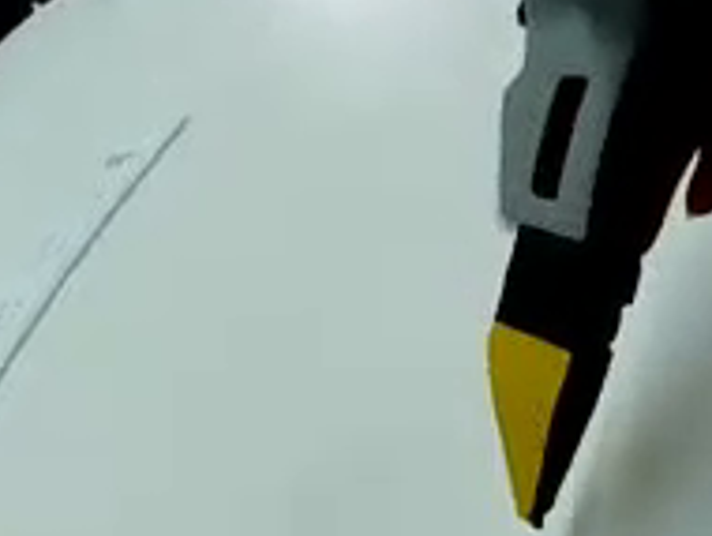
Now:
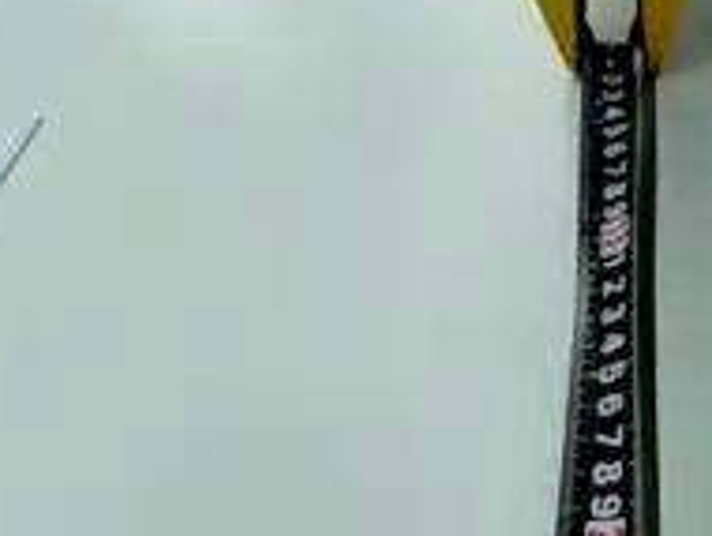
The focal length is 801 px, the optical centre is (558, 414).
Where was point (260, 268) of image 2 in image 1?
[382, 283]
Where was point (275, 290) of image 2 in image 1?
[394, 305]
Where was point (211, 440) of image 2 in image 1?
[318, 436]
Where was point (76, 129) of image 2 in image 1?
[218, 136]
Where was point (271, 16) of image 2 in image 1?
[413, 48]
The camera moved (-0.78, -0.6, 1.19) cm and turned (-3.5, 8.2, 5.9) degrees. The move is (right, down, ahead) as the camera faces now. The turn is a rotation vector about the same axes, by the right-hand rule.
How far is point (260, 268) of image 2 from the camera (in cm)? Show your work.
Match in image 1: (382, 283)
Lens distortion: too large to triangulate
Estimated depth ≈ 26.2 cm
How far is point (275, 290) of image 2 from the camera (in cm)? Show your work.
Match in image 1: (394, 305)
Lens distortion: too large to triangulate
Estimated depth ≈ 25.5 cm
